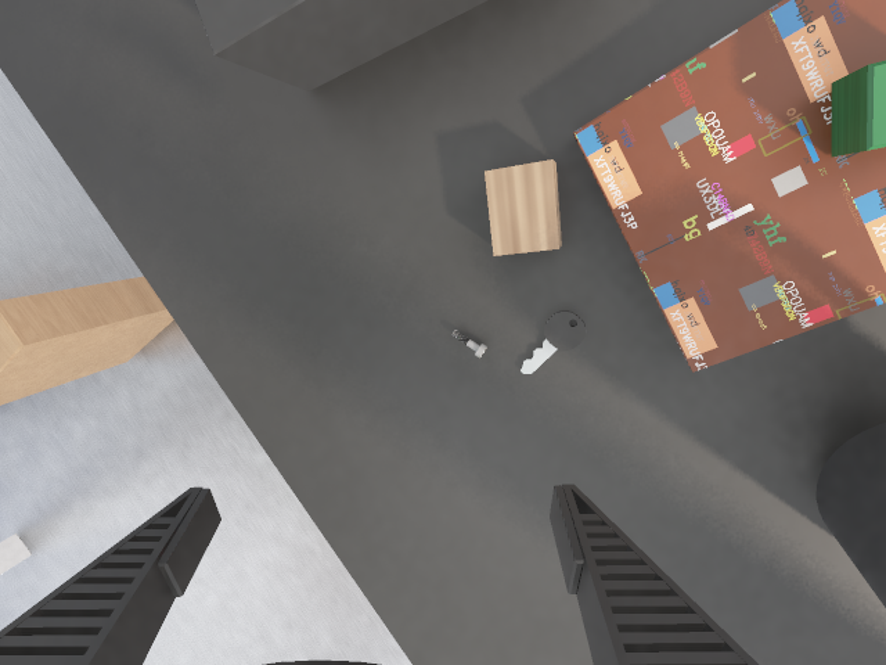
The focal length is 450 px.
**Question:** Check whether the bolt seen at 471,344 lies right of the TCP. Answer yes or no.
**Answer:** Yes

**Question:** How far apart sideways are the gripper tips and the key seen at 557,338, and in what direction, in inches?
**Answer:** Maybe 2.9 in to the right.

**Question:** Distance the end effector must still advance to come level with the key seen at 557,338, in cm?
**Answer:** That'd be 12.3 cm.

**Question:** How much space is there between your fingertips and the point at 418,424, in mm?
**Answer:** 162 mm away.

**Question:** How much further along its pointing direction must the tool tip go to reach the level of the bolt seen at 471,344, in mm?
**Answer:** Something like 132 mm.

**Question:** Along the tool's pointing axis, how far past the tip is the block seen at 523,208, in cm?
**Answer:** 12.7 cm.

